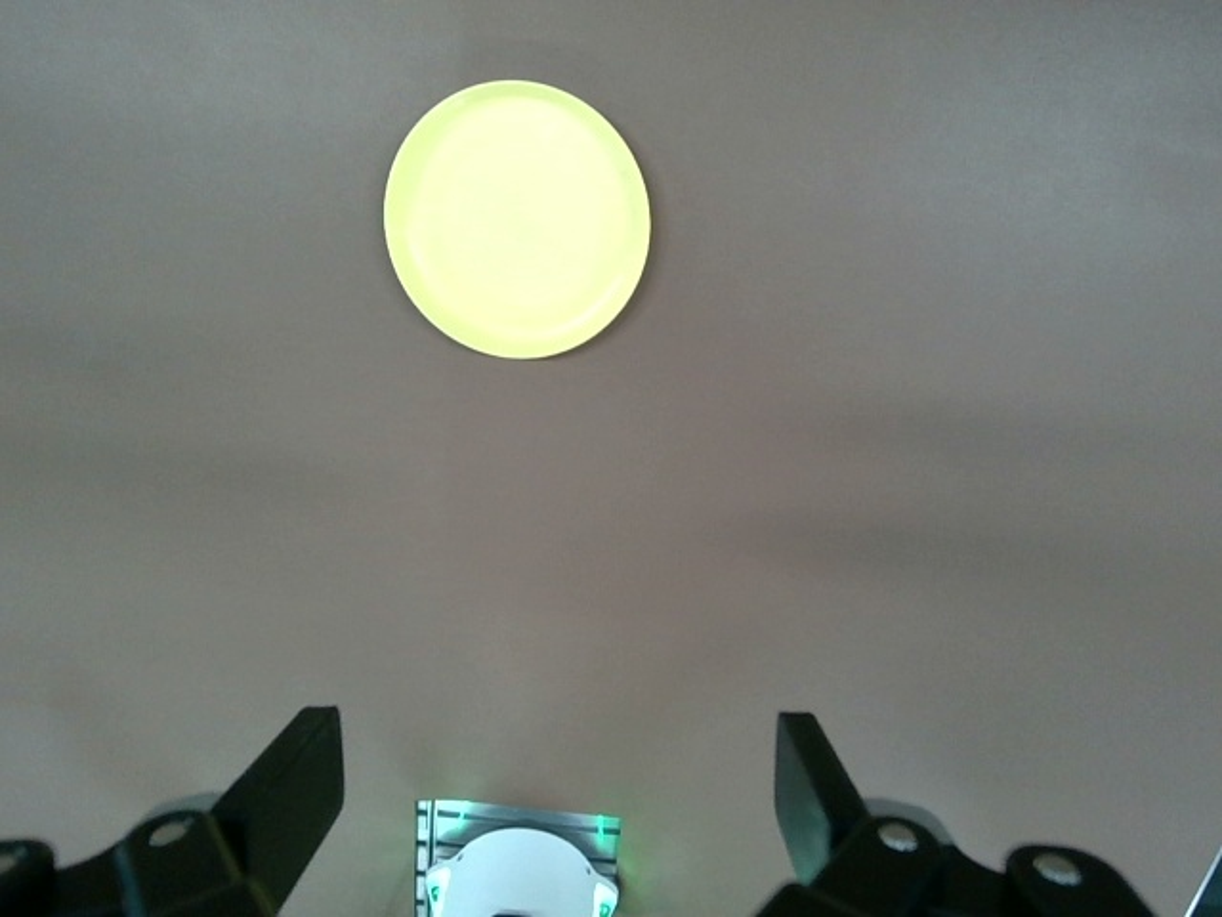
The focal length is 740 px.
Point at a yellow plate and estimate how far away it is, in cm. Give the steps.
Pixel: (516, 214)
Opposite edges: (419, 121), (613, 315)
Apparent span = √((613 - 419)² + (315 - 121)²) = 274 px
Real span ≈ 18.4 cm
Distance from the camera = focal length · real span / apparent span = 740 · 18.4 / 274 = 49.7 cm
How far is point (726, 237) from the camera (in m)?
0.526
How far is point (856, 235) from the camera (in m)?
0.523
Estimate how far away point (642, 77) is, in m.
0.494
